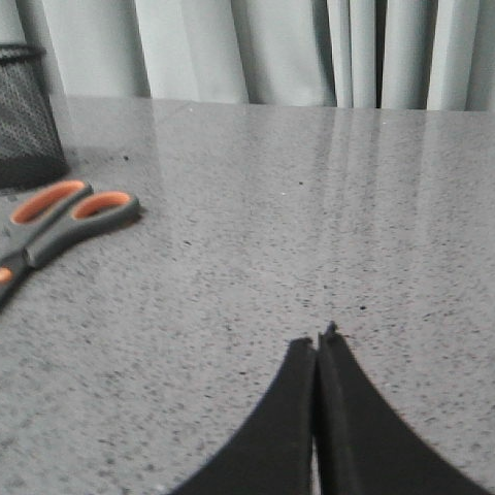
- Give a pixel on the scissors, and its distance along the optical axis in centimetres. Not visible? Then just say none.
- <51, 224>, 32.6 cm
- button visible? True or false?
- False.
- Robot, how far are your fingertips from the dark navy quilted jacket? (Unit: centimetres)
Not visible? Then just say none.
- none
